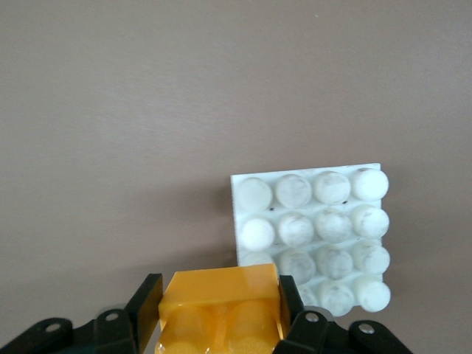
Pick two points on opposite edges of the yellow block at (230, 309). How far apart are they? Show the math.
Actual size: about 6.0 cm
Edges: (159, 309), (279, 309)
Apparent size = 279 - 159 = 120 px
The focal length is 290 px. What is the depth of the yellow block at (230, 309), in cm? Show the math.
Distance = focal length * actual size / apparent size = 290 * 6.0 / 120 = 14.5 cm
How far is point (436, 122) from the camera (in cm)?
24.6
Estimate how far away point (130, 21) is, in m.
0.220
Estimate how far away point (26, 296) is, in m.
0.238
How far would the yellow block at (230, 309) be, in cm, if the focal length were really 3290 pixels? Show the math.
Distance = focal length * actual size / apparent size = 3290 * 6.0 / 120 = 164.5 cm
